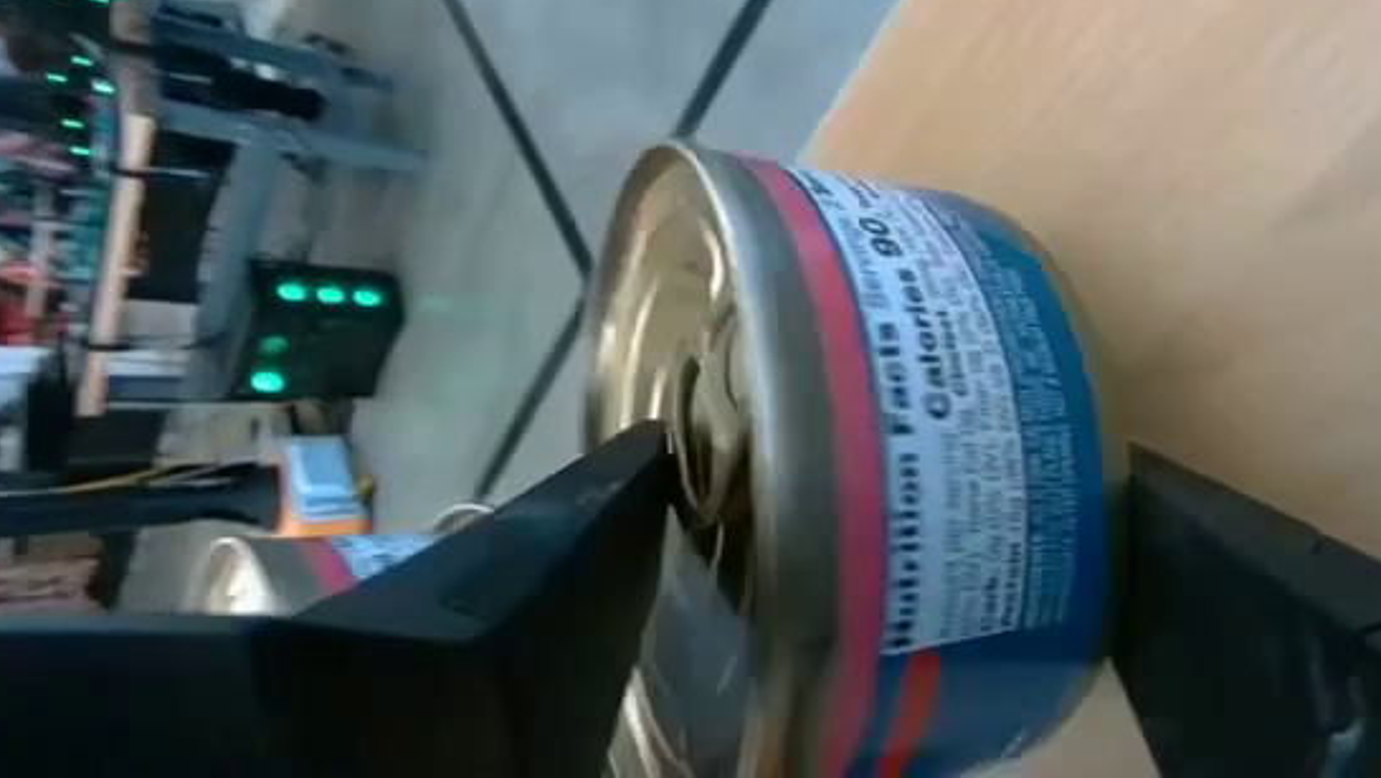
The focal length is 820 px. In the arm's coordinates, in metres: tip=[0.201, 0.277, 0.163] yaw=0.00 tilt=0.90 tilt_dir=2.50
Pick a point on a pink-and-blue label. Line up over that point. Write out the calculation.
Pink-and-blue label: at (905, 449)
Going straight down, the gripper lands at: (861, 472)
Gap right in the image ~ 0.023 m
Gap up in the image ~ 0.003 m
Image right, in the arm's axes = (cos(yaw), sin(yaw)) = (cos(0.00), sin(0.00)) = (1.000, 0.000)
Image up, in the arm's axes = (-sin(yaw), cos(yaw)) = (0.000, 1.000)
Move = gap right * image right + gap up * image up = 0.023 * (1.000, 0.000) + 0.003 * (0.000, 1.000) = (0.023, 0.003) m
Goal = tip + move = (0.201, 0.277) + (0.023, 0.003) = (0.224, 0.280) m
Length of the move = sqrt(0.023**2 + 0.003**2) = 0.023 m
Already lined up (within 0.02 m)? 0.023 >= 0.02, so no
